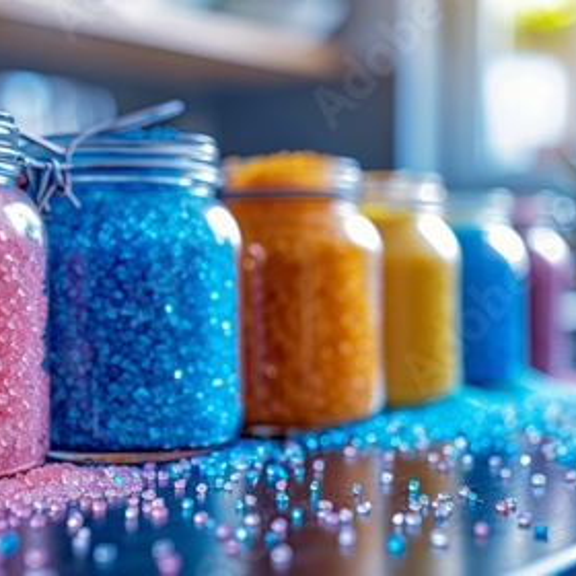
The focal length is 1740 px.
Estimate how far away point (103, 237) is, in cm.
59.4
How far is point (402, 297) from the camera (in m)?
0.77
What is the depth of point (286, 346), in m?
0.67
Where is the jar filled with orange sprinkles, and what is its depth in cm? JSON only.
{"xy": [305, 291], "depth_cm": 67.2}
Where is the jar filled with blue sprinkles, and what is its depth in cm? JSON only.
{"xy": [145, 301], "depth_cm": 59.1}
